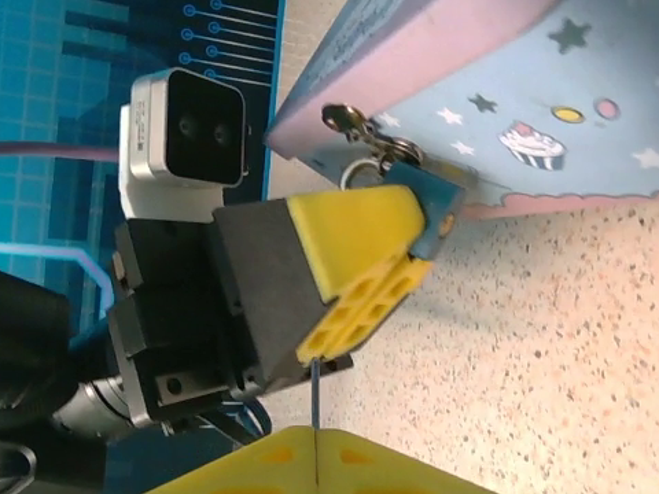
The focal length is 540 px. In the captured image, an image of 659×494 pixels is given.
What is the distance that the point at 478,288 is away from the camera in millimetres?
283

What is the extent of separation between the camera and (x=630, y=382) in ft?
0.636

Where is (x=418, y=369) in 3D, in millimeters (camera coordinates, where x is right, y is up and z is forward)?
(54, -76, 333)

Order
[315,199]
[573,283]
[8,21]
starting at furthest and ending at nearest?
1. [8,21]
2. [573,283]
3. [315,199]

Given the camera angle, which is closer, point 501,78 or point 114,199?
point 501,78

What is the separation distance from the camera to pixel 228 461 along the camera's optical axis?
0.076m

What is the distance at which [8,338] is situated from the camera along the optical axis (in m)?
0.208

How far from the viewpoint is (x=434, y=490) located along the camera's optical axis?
0.069 meters

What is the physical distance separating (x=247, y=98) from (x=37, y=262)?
394 millimetres

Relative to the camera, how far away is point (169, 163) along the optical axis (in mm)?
197

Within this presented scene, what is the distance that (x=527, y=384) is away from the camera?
243mm

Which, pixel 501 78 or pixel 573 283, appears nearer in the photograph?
pixel 501 78

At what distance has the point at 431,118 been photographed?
15.5 centimetres

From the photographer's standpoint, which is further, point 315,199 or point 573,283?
point 573,283

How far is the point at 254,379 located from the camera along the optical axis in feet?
0.591

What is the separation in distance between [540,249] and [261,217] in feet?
0.452

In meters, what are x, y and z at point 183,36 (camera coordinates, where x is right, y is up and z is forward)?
(-0.222, 0.319, 0.808)

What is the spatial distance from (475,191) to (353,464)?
0.117 metres

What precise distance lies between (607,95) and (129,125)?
0.538ft

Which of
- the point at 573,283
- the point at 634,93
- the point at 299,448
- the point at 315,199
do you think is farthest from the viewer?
the point at 573,283

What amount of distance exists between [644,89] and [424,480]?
9.8cm

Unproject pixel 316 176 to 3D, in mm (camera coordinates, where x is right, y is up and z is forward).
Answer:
(-14, 73, 561)
